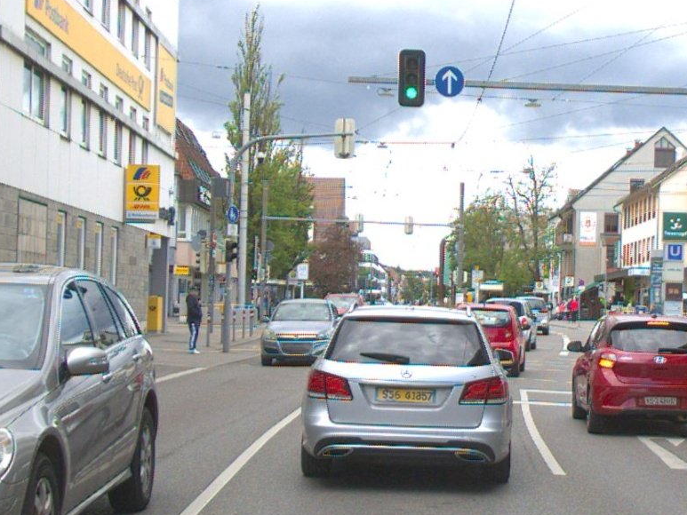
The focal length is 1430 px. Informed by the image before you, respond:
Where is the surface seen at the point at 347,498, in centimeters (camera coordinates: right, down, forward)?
(3, 179, 1119)

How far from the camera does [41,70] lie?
34740 millimetres

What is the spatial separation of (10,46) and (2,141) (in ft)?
6.53

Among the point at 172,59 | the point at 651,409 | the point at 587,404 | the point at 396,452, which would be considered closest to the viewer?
the point at 396,452

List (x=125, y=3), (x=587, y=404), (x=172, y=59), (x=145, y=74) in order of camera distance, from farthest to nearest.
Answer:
(x=172, y=59) > (x=145, y=74) > (x=125, y=3) > (x=587, y=404)

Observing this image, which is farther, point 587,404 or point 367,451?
point 587,404

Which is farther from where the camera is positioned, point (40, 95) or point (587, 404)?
point (40, 95)

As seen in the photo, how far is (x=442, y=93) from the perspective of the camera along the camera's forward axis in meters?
27.7

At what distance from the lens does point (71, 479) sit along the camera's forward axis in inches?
313

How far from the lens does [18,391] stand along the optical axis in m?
7.86

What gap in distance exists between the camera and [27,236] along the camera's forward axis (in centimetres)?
3357

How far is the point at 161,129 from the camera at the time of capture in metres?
51.3

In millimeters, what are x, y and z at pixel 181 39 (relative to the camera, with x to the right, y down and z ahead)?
(-6114, -7911, 55432)

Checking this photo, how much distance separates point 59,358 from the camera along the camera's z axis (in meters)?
8.54

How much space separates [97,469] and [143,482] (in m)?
1.92

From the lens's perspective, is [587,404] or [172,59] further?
[172,59]

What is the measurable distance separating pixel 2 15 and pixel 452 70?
10007 millimetres

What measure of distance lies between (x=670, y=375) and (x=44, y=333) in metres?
9.85

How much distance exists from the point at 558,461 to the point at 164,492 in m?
4.82

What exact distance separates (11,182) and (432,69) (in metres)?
10.1

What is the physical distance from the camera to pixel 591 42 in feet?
91.0

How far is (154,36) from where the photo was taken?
49672 mm

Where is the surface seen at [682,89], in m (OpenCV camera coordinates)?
(6.60, -3.13, 27.63)
